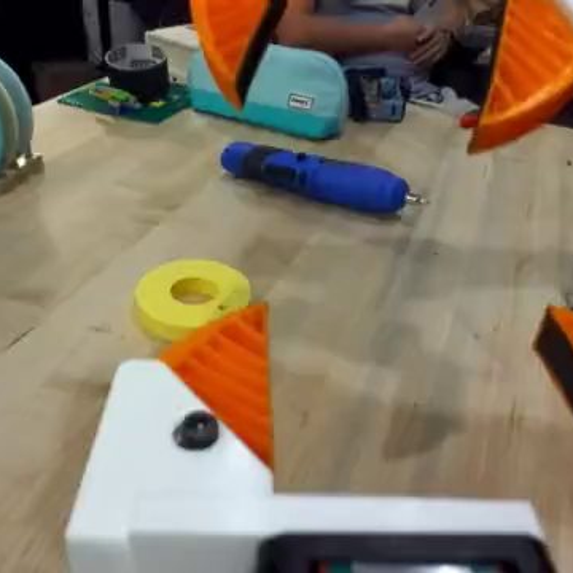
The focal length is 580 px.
open gripper how much for the screwdriver at (x=357, y=185)? Roughly is fine. Answer: The screwdriver at (x=357, y=185) is approximately 42 mm in width.
Whats the length of the screwdriver at (x=357, y=185)
Roughly is fine. Answer: End to end, the screwdriver at (x=357, y=185) spans about 224 mm.
